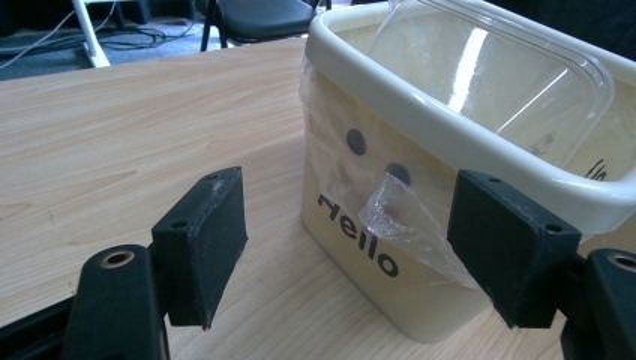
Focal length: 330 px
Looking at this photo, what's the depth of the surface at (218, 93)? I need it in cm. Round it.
37
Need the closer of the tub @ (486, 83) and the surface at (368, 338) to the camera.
surface at (368, 338)
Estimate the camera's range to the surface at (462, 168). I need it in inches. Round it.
5
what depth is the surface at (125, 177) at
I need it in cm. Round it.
27
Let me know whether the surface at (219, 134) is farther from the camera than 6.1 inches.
yes
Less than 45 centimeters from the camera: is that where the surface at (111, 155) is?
yes
